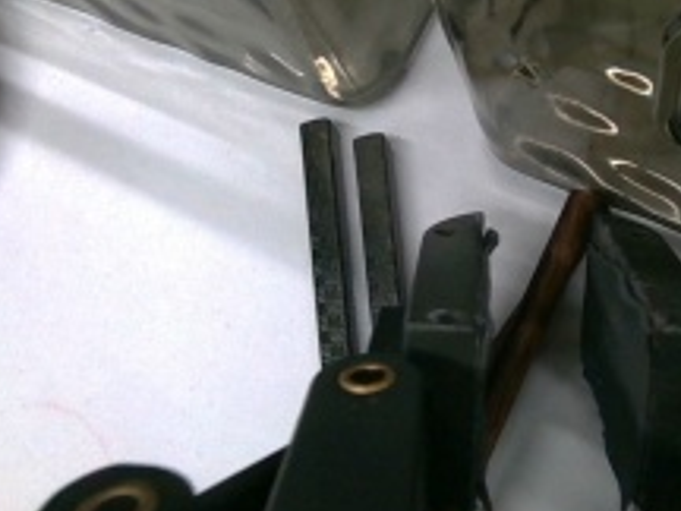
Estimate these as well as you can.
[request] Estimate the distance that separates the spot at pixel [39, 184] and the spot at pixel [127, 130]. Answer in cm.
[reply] 2.1 centimetres
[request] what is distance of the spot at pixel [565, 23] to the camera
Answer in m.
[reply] 0.068 metres
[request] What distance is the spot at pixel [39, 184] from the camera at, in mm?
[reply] 151 millimetres
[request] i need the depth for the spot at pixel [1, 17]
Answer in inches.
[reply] 6.7 inches
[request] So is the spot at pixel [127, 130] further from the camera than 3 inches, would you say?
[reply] yes
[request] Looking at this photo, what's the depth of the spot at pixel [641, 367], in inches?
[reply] 2.6 inches
